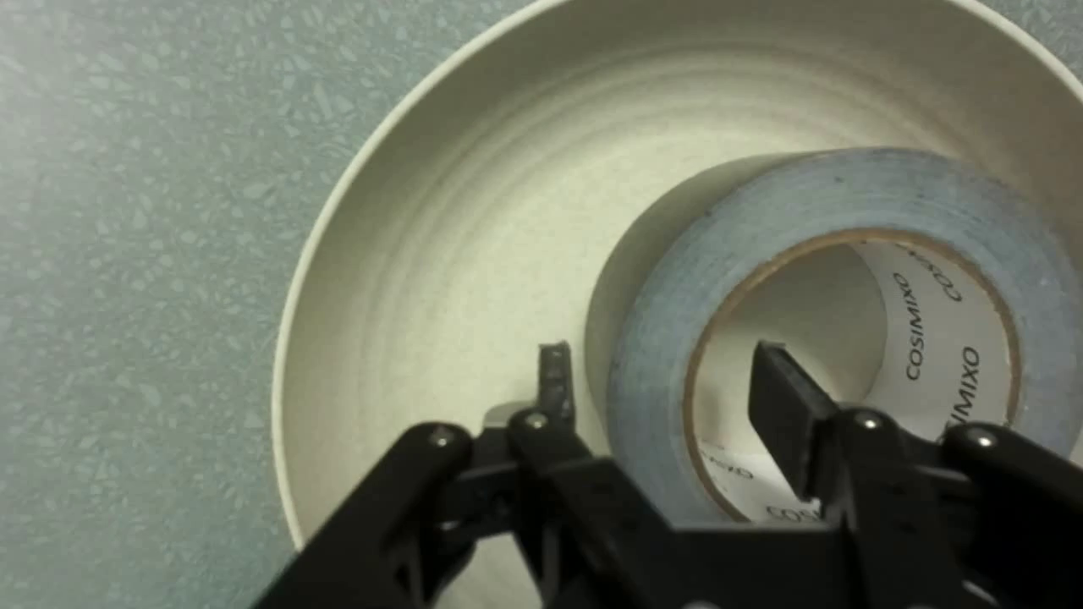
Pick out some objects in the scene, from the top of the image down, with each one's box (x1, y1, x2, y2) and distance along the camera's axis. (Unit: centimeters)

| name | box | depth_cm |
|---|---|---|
| beige bowl | [272, 0, 1083, 546] | 18.6 |
| gray duct tape roll | [586, 149, 1083, 525] | 16.9 |

